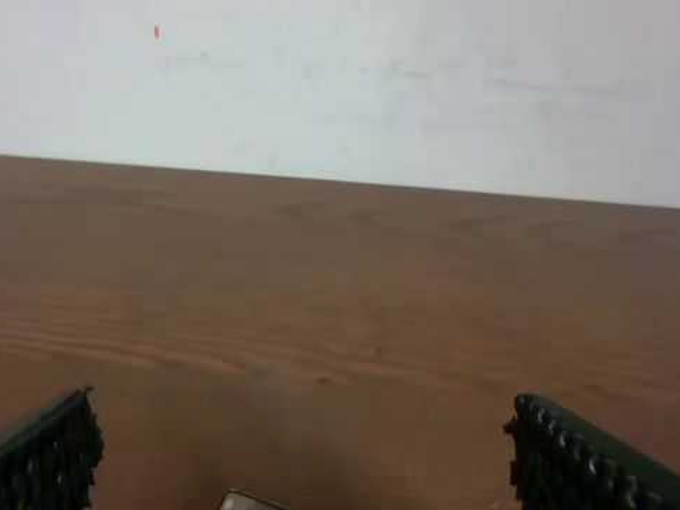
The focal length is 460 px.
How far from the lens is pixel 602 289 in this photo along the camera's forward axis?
45.7 cm

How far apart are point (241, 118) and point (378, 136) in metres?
0.18

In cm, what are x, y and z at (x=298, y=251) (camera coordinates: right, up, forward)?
(-4.2, 0.4, 45.8)

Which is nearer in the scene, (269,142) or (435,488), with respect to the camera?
(435,488)

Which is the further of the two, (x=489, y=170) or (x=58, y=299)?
(x=489, y=170)

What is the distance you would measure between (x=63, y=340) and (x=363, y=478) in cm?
23.2

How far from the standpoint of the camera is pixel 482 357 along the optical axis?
35.7 centimetres

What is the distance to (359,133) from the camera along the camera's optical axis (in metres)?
0.59

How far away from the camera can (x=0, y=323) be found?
1.080ft

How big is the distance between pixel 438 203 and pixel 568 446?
0.53m

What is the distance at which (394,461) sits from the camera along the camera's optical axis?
0.27m

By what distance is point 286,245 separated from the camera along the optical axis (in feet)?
1.53

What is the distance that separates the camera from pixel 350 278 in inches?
16.86

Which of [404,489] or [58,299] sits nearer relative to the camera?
[404,489]

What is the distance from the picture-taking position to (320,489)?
25.2 centimetres

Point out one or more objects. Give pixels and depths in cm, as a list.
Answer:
- white wall (327,85): 56.3 cm

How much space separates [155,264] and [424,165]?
0.37 metres

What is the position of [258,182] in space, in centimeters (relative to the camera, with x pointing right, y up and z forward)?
(-10.6, 9.4, 59.1)
